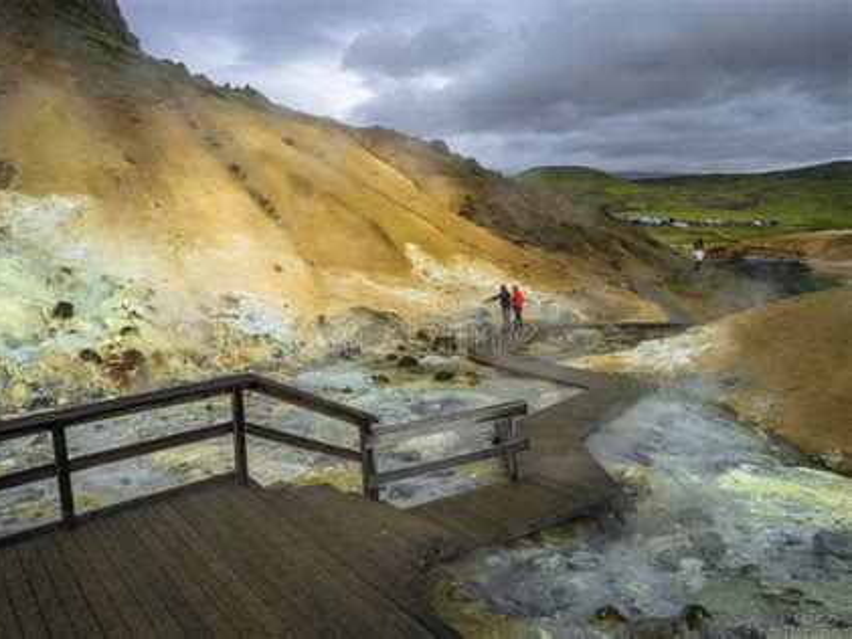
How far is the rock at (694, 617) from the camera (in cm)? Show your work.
Edge pixels: (686, 628), (707, 609)
Physical span ≈ 28.7 cm
Span in pixels = √((707 - 686)² + (628 - 609)²) = 28 px
Focal length ≈ 660 px
Depth = focal length × physical span / span in pixels = 660 × 28.7 / 28 = 676.5 cm
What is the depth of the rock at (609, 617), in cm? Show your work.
Edge pixels: (597, 609), (629, 624)
Physical span ≈ 35.2 cm
Span in pixels = √((629 - 597)² + (624 - 609)²) = 35 px
Depth = focal length × physical span / span in pixels = 660 × 35.2 / 35 = 663.8 cm
